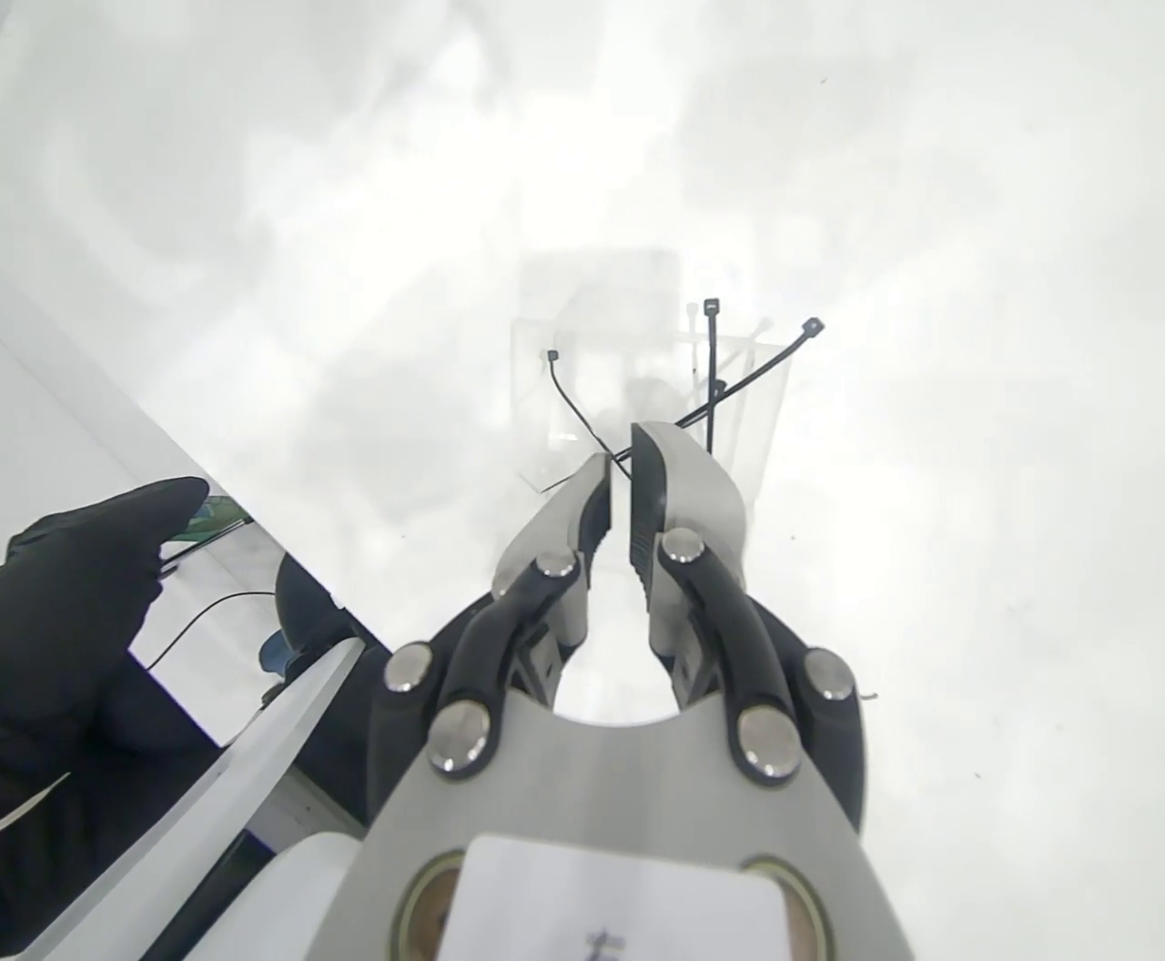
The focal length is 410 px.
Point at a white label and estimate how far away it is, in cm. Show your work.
Pixel: (528, 899)
Edges: (454, 898), (782, 898)
Size in the image = 782 - 454 = 328 px
True size ≈ 3.5 cm
Depth = focal length · true size / size in the image = 410 · 3.5 / 328 = 4.4 cm
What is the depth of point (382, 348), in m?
0.186
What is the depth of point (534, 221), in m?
0.162
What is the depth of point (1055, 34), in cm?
12.8
